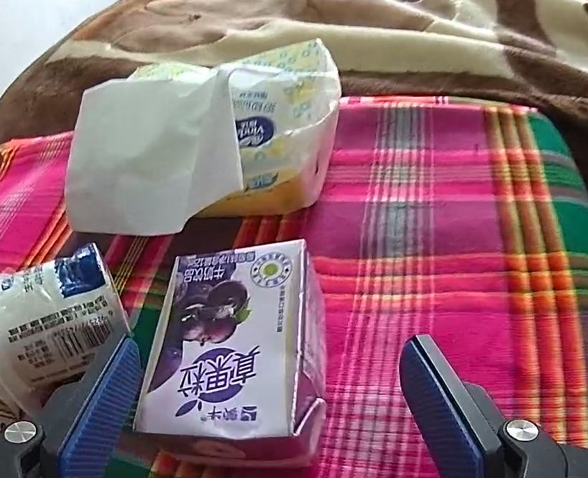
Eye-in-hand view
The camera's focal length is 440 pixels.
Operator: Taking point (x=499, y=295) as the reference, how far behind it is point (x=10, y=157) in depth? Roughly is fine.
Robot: 7 in.
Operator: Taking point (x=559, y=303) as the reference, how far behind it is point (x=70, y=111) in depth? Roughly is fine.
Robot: 13 in.
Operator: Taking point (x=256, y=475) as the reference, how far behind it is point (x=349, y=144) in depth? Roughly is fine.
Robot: 4 in.
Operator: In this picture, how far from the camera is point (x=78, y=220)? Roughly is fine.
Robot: 8 in.
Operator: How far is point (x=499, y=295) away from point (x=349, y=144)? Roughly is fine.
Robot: 5 in.
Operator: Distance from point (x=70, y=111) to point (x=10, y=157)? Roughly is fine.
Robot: 6 in.
